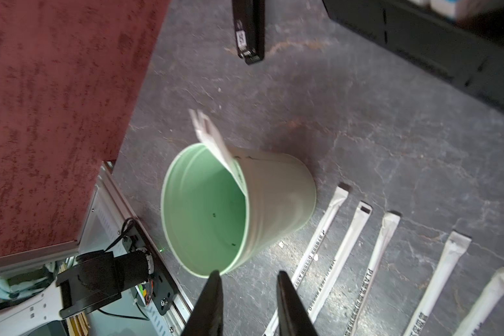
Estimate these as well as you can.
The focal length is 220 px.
- forward reach from the fingertips to the mint-green cup (cm): 14.1
- the mint-green cup left or right of hand: left
